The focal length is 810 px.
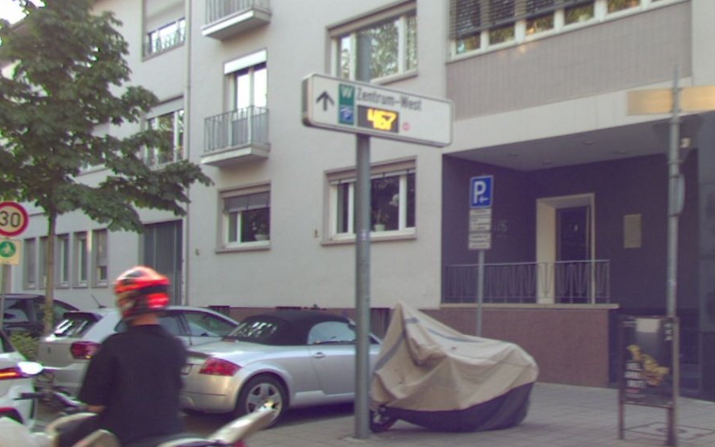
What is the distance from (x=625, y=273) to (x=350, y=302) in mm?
5525

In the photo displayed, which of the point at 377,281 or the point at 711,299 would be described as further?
the point at 377,281

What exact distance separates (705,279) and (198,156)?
1310 centimetres

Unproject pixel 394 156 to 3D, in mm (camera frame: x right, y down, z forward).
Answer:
(750, -1256, 15800)

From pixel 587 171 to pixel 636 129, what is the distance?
3.00 m

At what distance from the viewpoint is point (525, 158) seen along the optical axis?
1496 centimetres

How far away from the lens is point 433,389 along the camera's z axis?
8.17 meters

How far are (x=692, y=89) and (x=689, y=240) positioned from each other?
21.4 feet

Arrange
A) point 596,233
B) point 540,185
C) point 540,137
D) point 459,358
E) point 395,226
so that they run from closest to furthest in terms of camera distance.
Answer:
point 459,358, point 540,137, point 596,233, point 540,185, point 395,226

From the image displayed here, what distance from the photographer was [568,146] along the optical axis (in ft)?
45.0

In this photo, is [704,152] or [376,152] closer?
[704,152]

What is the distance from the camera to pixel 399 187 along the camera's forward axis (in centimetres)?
1588

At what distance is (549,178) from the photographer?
16.0 m

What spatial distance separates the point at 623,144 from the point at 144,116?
7.93 metres

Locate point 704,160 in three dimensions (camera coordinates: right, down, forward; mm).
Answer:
(6026, -1084, 13461)

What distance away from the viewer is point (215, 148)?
20.7 metres

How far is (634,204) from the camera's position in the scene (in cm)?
1442

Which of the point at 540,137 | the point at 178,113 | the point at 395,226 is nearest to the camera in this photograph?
the point at 540,137

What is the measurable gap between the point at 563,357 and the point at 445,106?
539 cm

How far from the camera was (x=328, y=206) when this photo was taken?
17.4 m

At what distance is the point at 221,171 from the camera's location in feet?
67.1

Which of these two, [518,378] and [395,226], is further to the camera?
[395,226]

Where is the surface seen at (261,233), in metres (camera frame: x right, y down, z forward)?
(-2.26, 0.26, 19.81)
